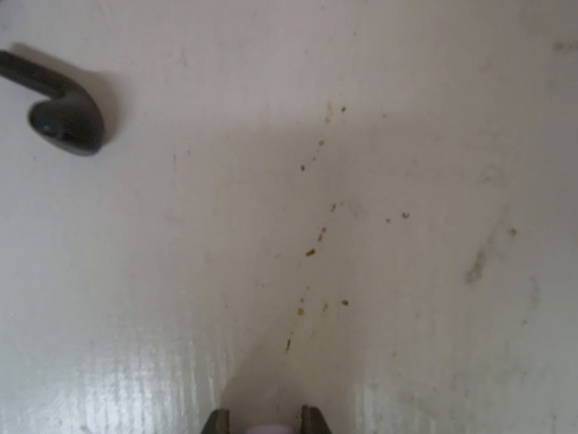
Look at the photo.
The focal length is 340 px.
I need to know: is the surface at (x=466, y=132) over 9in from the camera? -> no
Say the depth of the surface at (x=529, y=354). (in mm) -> ~100mm
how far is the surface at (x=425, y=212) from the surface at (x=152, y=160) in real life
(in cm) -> ~7.4cm
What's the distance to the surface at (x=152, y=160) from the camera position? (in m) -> ~0.086m
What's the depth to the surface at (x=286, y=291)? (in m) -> ~0.093m
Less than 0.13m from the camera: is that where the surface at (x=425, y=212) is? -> yes
